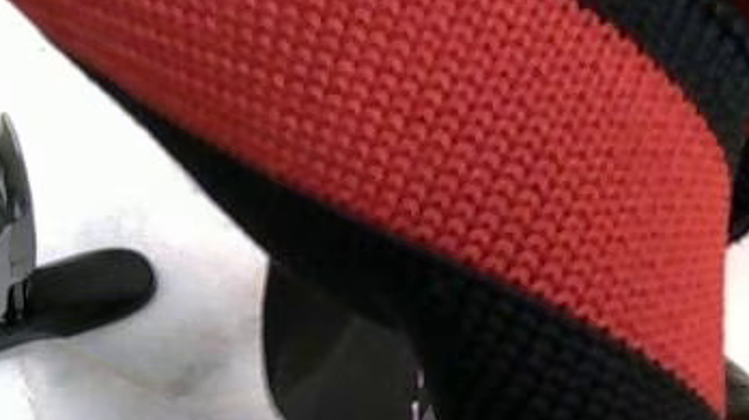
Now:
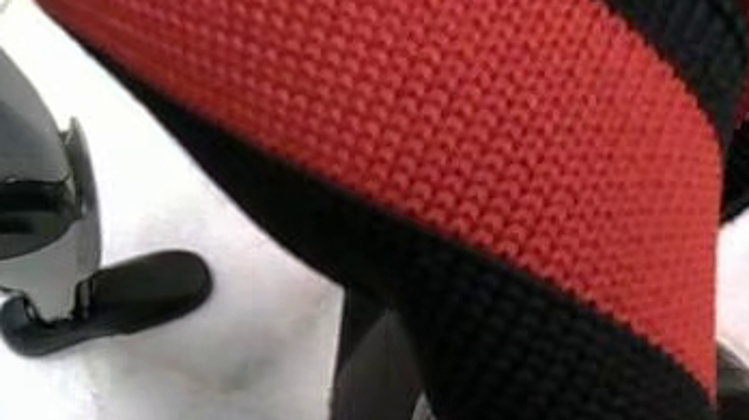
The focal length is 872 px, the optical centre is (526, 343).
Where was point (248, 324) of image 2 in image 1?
[194, 324]
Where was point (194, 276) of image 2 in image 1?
[137, 276]
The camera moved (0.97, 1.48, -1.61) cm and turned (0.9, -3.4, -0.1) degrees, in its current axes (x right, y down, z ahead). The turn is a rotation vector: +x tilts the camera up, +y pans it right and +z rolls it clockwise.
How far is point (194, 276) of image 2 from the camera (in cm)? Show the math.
In image 1: (137, 276)
Lens distortion: small
Corrected for the turn = (137, 276) rotated by (-0.9, 3.4, 0.1) degrees = (198, 291)
Parallax in y = 291 − 276 = 15 px
Pixels from centre = 291 − 343 = -52 px
Depth = (focal length × move down − pixels from centre × move ahead) ÷ parallax = (872 × 1.48 − (-52) × (-1.61)) ÷ 15 = (1290.56 − 83.72) ÷ 15 = 1206.84 ÷ 15 = 80.5 cm
